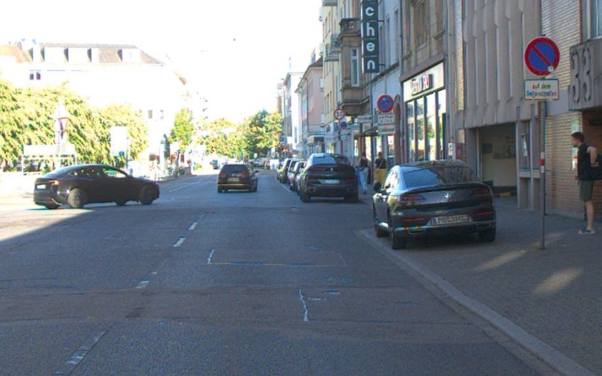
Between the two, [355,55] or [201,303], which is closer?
[201,303]

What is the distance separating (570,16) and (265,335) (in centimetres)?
1423

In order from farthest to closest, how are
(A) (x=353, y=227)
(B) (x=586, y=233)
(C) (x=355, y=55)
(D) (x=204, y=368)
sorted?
(C) (x=355, y=55) > (A) (x=353, y=227) > (B) (x=586, y=233) > (D) (x=204, y=368)

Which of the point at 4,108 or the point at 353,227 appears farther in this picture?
the point at 4,108

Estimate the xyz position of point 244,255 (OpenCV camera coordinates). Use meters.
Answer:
(-0.92, 1.05, 17.36)

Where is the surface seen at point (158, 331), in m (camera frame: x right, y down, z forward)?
(-1.29, 1.23, 9.69)

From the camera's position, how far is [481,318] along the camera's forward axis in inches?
433

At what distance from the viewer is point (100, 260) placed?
17.0 m

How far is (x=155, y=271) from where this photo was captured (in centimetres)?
1498

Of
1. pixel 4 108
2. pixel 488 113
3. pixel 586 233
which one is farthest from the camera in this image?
pixel 4 108

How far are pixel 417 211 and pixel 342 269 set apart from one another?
9.50 ft

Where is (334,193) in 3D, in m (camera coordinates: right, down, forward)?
(1.15, 0.18, 37.70)

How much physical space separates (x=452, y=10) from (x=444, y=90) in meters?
3.13

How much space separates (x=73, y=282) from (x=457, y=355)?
21.7 feet

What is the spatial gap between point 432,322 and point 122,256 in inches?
319

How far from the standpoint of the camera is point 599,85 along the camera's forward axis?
1953cm

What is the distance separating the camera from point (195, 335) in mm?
9551

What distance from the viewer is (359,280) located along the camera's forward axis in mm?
14366

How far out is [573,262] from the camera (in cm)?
1489

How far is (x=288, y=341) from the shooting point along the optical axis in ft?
30.6

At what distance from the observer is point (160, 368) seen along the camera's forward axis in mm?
8008

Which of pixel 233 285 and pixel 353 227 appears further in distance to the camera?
pixel 353 227

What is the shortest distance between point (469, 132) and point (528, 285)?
20.3 m
